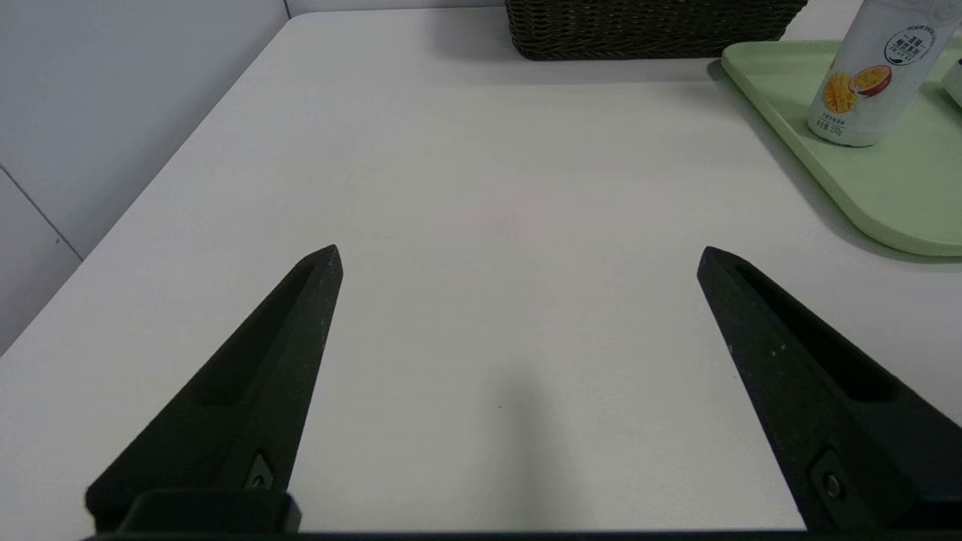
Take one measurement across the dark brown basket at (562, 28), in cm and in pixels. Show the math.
Physical span ≈ 23.6 cm
Edges: (510, 30), (784, 30)
Span in pixels = 784 − 510 = 274 px
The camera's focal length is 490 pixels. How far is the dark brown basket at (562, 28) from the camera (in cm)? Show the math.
Depth = focal length × physical span ÷ span in pixels = 490 × 23.6 ÷ 274 = 42.2 cm
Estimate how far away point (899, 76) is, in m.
0.281
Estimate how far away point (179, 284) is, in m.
0.248
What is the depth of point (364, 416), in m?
0.192
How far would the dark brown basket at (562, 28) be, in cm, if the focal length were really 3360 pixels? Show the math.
Depth = focal length × physical span ÷ span in pixels = 3360 × 23.6 ÷ 274 = 289.4 cm
